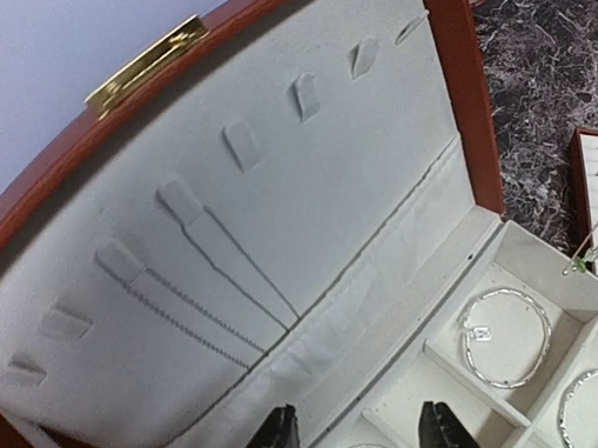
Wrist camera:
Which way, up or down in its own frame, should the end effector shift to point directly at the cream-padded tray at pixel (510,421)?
Down
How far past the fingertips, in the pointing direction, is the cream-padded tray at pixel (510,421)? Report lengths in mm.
Approximately 79 mm
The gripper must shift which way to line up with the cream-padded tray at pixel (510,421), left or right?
Right
